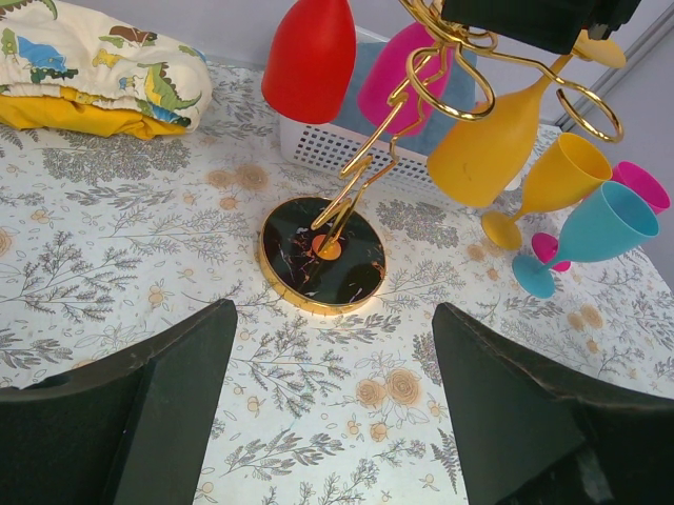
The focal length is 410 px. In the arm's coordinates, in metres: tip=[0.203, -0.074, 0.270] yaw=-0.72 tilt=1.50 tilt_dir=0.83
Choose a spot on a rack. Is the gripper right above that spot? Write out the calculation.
Rack: pixel (321, 253)
Spot straight below the gripper: (232, 447)
Offset right in the image ≈ 0.067 m
Offset up in the image ≈ 0.207 m
Image right, in the arm's axes = (cos(yaw), sin(yaw)) = (cos(-0.72), sin(-0.72)) = (0.752, -0.659)
Image up, in the arm's axes = (-sin(yaw), cos(yaw)) = (0.659, 0.752)
Move = offset right × image right + offset up × image up = 0.067 × (0.752, -0.659) + 0.207 × (0.659, 0.752) = (0.187, 0.112) m
Target = tip + move = (0.203, -0.074) + (0.187, 0.112) = (0.390, 0.038) m
Distance to move = √(0.187² + 0.112²) = 0.218 m
Lined up (within 0.02 m)? 0.218 ≥ 0.02, so no
